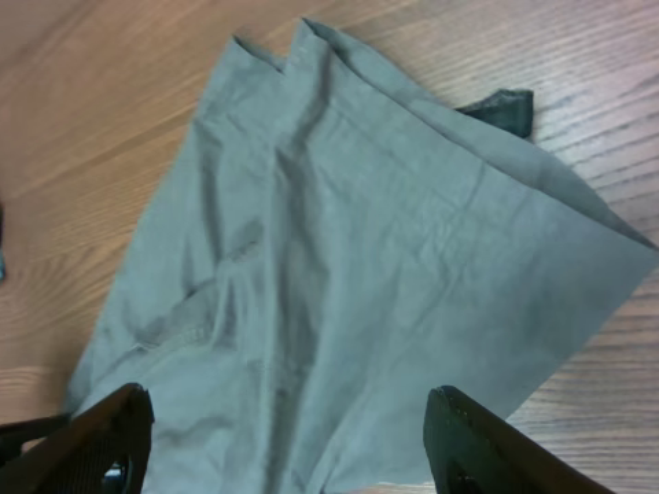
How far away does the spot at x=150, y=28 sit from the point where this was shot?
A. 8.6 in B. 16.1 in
B

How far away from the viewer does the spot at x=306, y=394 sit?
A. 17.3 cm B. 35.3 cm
B

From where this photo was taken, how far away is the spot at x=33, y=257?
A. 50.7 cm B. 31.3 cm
A

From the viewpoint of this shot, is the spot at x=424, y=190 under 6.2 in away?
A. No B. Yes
A

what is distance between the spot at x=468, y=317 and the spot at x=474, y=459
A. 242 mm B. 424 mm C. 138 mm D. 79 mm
A

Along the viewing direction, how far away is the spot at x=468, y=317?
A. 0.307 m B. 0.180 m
A

